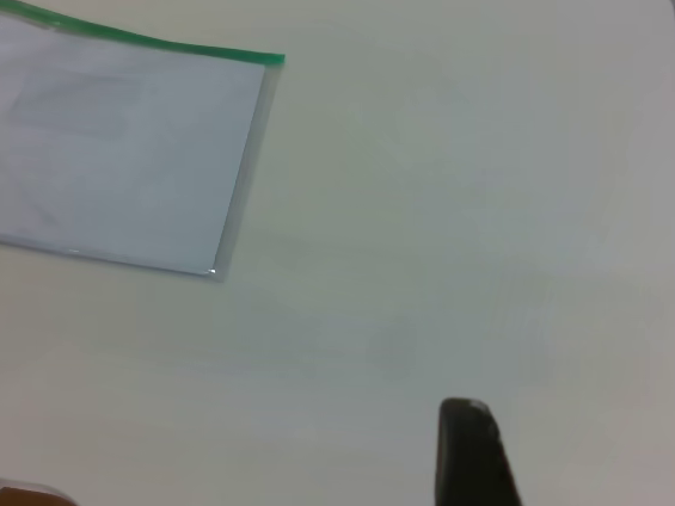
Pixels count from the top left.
est. distance the bag seen at (100, 149) to the spot at pixel (541, 388)	0.376 m
depth of the spot at pixel (133, 117)	0.591 m
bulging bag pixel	can't see any bulging bag
